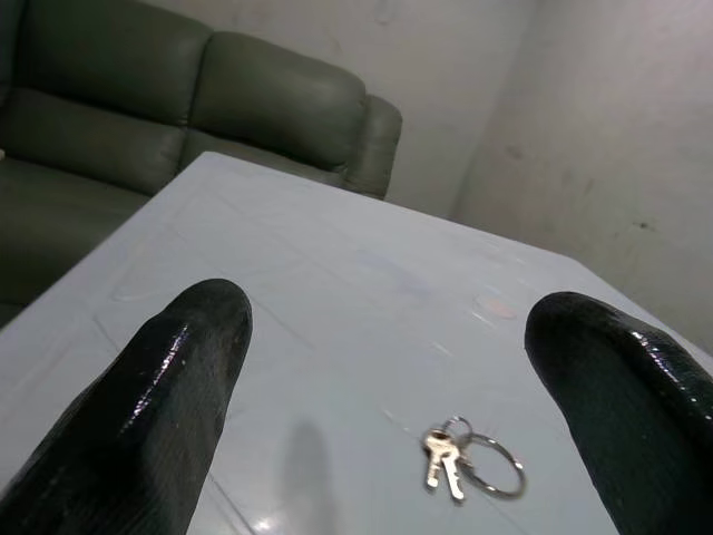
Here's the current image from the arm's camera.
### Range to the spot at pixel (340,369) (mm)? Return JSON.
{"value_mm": 297}

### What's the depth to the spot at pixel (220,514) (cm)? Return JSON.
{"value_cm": 17.8}

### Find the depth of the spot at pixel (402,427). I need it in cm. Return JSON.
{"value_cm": 26.4}

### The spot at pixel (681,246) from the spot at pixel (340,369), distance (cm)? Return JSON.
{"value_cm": 85.1}

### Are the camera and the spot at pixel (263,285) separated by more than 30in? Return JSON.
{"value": false}

